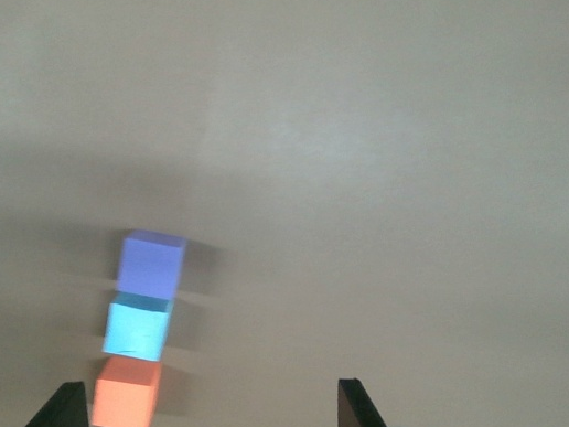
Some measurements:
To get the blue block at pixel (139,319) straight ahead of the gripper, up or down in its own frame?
The gripper should go down.
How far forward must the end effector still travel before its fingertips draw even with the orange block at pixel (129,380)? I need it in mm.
315 millimeters more.
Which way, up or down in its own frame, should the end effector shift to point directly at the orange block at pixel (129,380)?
Move down.
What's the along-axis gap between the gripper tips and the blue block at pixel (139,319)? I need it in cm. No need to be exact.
Around 30 centimeters to go.
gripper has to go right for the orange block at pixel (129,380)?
nope
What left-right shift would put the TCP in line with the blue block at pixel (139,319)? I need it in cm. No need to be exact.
Best guess: 10 centimeters to the left.
